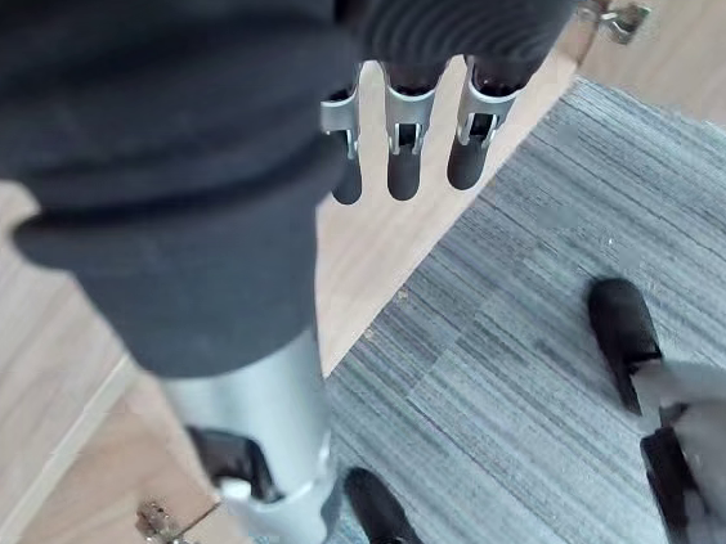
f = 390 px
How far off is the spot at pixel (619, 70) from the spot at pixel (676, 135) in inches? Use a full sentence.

The spot at pixel (676, 135) and the spot at pixel (619, 70) sit about 5.2in from each other.

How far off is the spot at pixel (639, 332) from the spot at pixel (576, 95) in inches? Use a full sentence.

The spot at pixel (576, 95) and the spot at pixel (639, 332) sit about 13.5in from each other.

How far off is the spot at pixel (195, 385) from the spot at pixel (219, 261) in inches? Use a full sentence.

The spot at pixel (219, 261) and the spot at pixel (195, 385) sit about 1.3in from each other.

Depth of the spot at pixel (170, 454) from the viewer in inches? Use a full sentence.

The spot at pixel (170, 454) is at a depth of 22.9in.

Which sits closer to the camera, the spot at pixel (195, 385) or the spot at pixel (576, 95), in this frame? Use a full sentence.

Of the spot at pixel (195, 385) and the spot at pixel (576, 95), nearest the camera position is the spot at pixel (195, 385).

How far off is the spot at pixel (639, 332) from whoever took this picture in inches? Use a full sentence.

The spot at pixel (639, 332) has a depth from the camera of 19.3in.

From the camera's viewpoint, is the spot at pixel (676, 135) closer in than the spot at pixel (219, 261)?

Nope.

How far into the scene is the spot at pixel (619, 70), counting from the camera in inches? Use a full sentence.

From the look of it, the spot at pixel (619, 70) is 19.1in from the camera.

